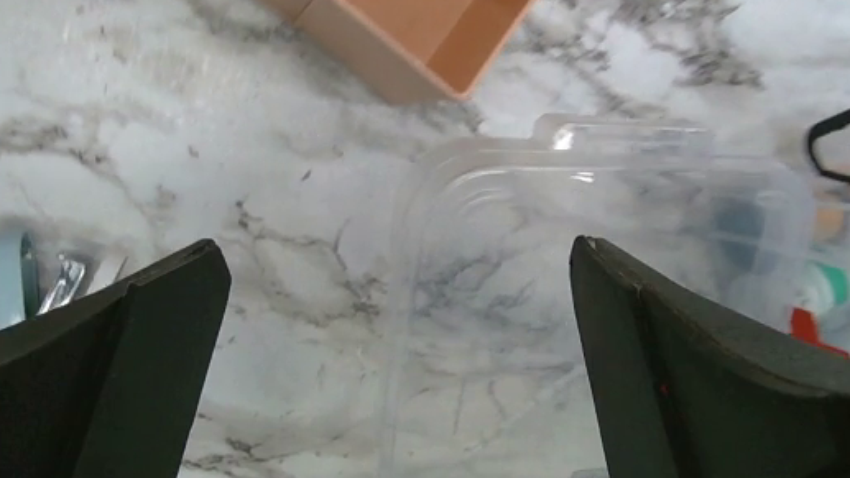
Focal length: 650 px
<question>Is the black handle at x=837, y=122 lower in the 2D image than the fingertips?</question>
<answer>no</answer>
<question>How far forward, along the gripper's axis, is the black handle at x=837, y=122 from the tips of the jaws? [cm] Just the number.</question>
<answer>22</answer>
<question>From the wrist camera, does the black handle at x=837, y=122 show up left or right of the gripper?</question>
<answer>right</answer>
